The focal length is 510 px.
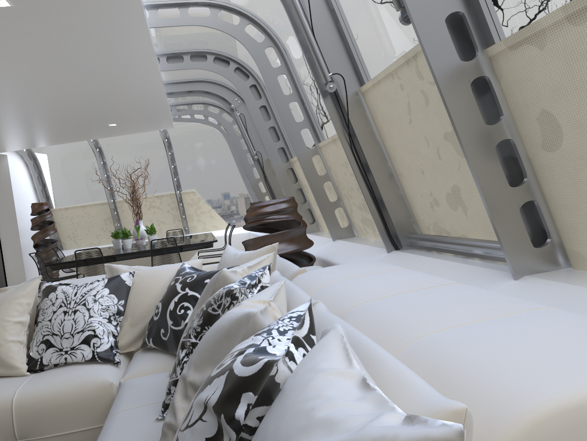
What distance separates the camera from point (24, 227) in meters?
10.8

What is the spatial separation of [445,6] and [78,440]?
2568 millimetres

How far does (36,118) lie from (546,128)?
7.41 meters

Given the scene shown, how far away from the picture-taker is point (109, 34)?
460 centimetres

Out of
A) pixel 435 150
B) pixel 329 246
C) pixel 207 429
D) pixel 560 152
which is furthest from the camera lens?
pixel 329 246

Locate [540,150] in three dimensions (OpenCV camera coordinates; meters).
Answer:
(1.04, -0.29, 2.13)

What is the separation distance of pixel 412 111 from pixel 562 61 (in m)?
1.23

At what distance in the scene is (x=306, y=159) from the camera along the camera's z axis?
5223mm

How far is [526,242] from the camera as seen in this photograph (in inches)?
89.4

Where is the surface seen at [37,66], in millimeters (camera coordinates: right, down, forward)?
(-2627, -1580, 5217)

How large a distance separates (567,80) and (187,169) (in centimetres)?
1023

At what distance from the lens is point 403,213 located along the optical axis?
12.2ft

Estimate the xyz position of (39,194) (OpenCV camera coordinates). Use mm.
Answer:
(-5700, -586, 11424)

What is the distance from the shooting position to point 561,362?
919mm

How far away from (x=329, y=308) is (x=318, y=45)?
235 centimetres

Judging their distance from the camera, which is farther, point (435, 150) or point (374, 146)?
point (374, 146)

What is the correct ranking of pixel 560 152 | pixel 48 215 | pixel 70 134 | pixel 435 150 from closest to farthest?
pixel 560 152 < pixel 435 150 < pixel 70 134 < pixel 48 215

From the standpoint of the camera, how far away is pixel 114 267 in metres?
3.11

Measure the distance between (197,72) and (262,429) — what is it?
7293 millimetres

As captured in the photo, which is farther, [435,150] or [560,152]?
[435,150]

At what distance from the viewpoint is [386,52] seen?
10.4ft

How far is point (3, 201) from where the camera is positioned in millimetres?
10598

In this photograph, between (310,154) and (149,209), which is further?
(149,209)
